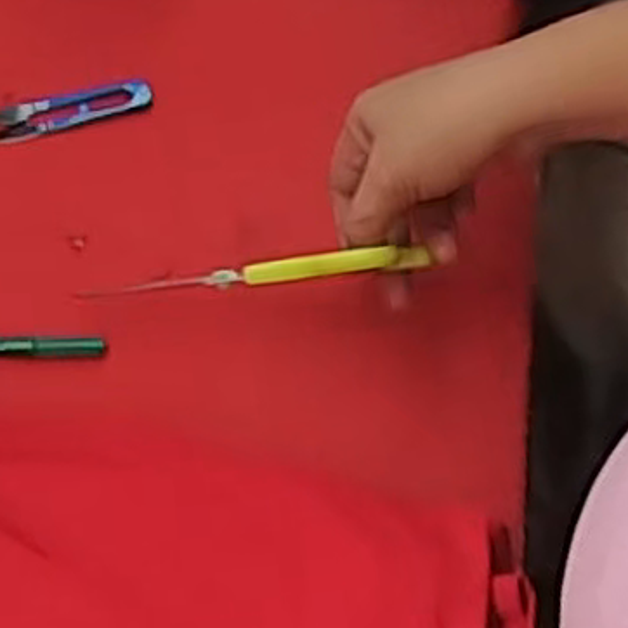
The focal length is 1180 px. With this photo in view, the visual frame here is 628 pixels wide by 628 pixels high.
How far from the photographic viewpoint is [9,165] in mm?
684

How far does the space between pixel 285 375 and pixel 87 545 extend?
0.135 m

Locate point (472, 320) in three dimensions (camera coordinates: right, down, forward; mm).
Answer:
(86, 3, 643)

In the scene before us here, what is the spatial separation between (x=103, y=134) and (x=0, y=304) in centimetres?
12.4

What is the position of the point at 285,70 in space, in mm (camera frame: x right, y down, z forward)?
(-18, -150, 716)

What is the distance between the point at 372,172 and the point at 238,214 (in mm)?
166

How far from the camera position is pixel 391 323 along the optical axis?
0.646 meters

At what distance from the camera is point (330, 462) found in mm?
595

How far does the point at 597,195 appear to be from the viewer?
895 millimetres

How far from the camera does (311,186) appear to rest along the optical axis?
27.52 inches

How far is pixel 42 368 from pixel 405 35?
11.86 inches

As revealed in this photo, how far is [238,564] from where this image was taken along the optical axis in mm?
555

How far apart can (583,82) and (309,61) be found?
0.814 ft

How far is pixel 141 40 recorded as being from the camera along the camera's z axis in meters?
0.699

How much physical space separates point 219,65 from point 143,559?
0.305 metres

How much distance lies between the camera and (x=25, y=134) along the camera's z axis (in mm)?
691

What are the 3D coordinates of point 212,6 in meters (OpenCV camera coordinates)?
(-0.062, -0.189, 0.713)

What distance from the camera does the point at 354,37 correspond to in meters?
0.725
